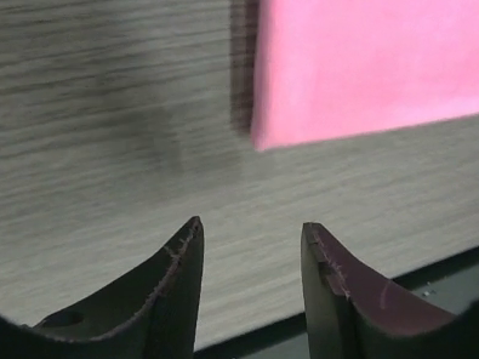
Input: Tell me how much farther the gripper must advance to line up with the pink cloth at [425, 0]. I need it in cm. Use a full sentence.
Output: Along the tool axis, the pink cloth at [425, 0] sits beyond the tool tip by 5.2 cm.
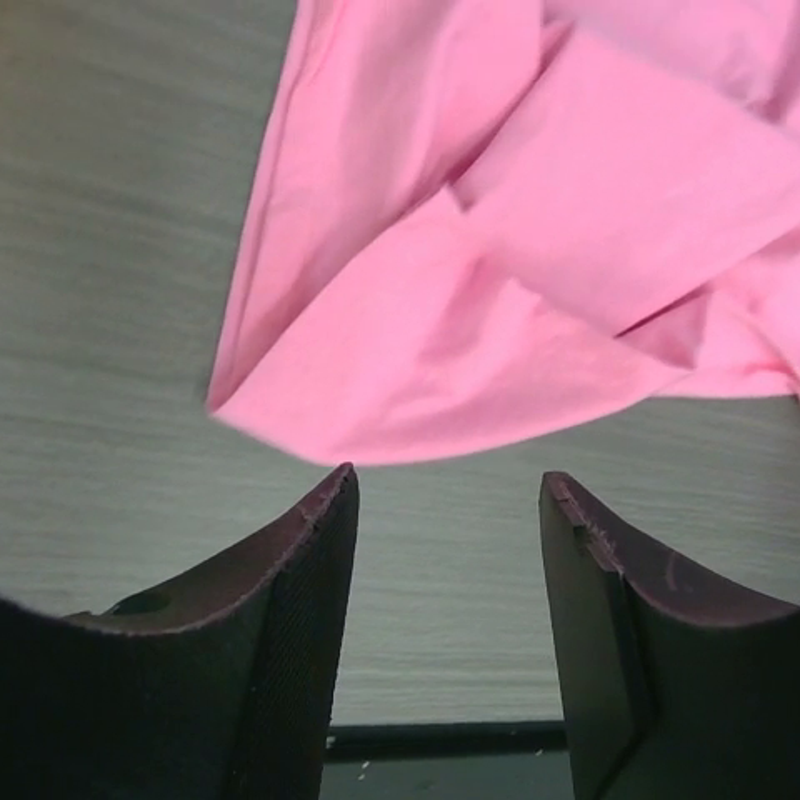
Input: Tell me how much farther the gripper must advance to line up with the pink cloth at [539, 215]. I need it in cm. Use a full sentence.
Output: Along the tool axis, the pink cloth at [539, 215] sits beyond the tool tip by 19.3 cm.
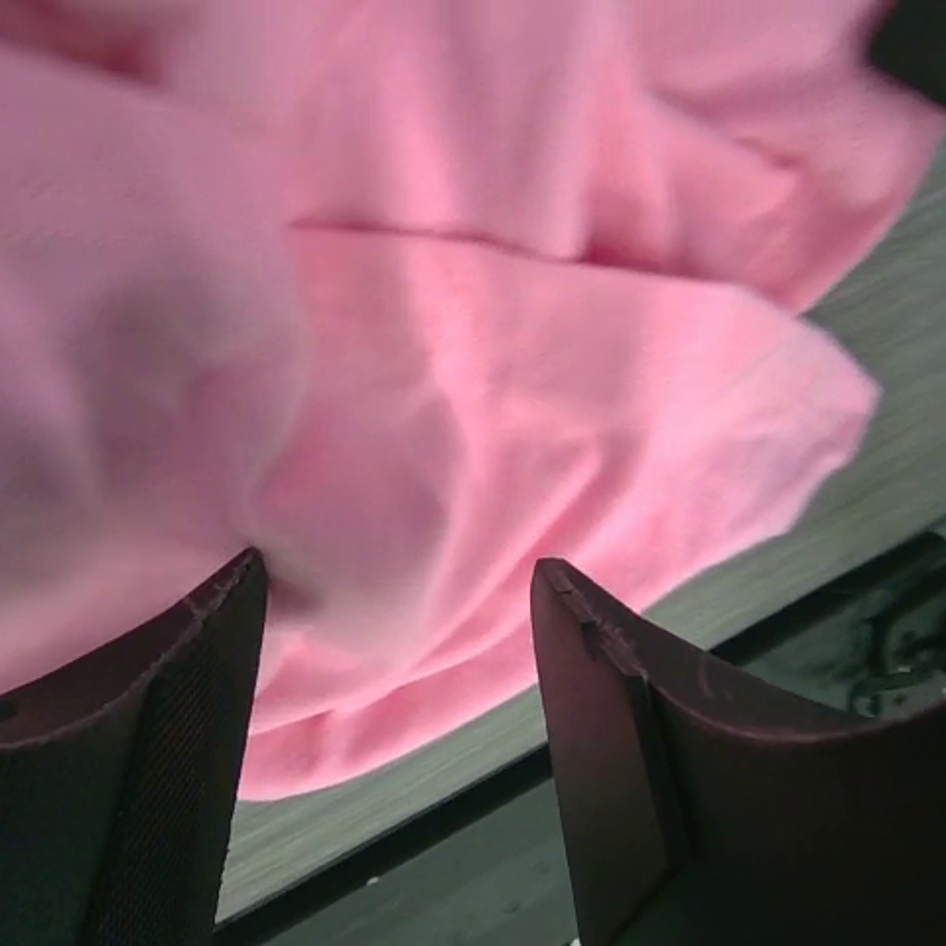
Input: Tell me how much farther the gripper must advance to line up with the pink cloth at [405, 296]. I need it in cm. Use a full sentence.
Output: Along the tool axis, the pink cloth at [405, 296] sits beyond the tool tip by 4.7 cm.
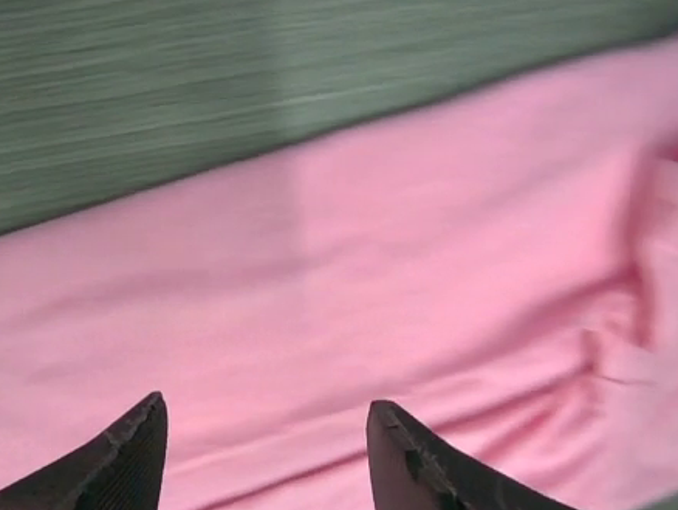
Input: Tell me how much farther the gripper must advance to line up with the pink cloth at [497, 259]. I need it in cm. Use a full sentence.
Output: Along the tool axis, the pink cloth at [497, 259] sits beyond the tool tip by 9.5 cm.
